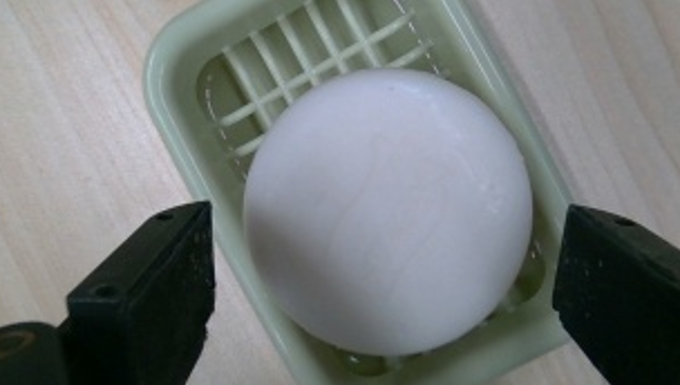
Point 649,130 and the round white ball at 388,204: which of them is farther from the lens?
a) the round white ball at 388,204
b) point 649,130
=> b
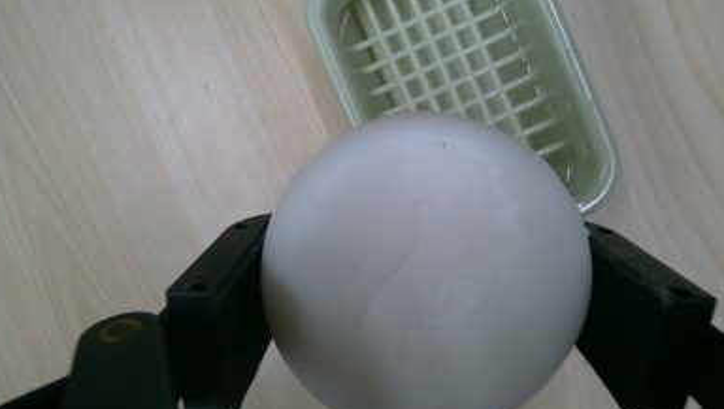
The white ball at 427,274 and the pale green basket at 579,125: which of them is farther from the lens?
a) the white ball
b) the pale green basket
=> b
